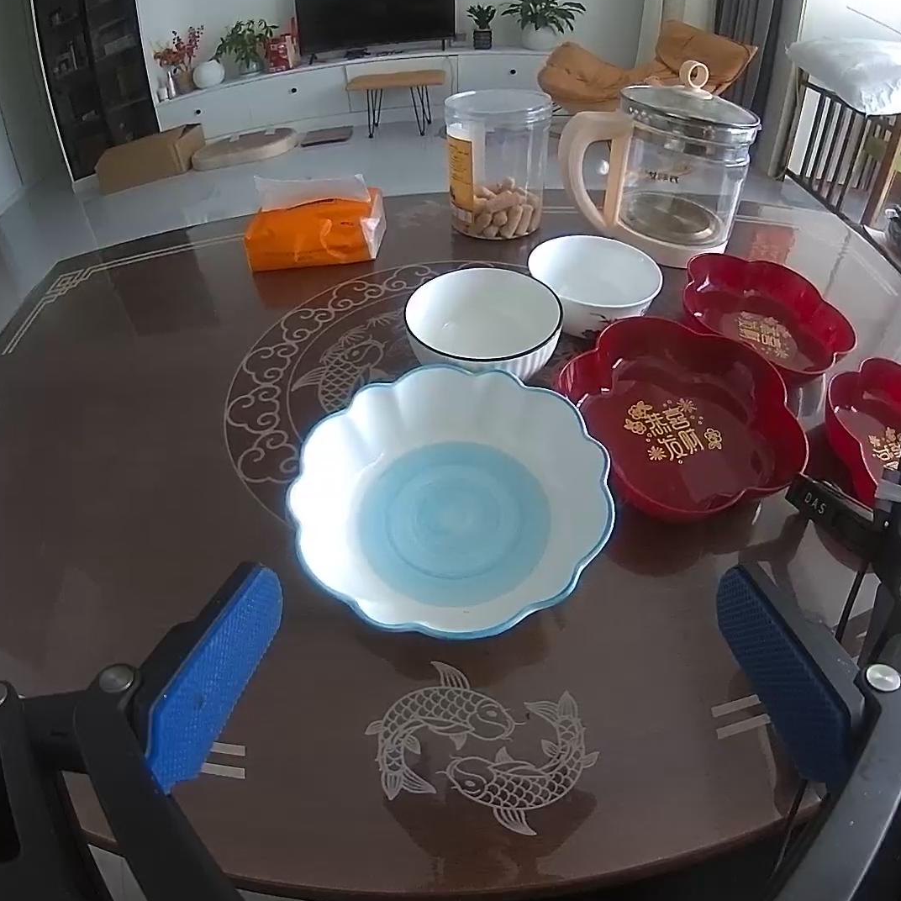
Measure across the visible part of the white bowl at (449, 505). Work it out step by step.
Actual span ≈ 17.5 cm
Edges: (292, 484), (613, 520)
Span in the image = √((613 − 292)² + (520 − 484)²) = 323 px
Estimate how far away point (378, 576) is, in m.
0.281
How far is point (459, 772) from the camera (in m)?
0.217
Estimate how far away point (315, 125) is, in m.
2.397
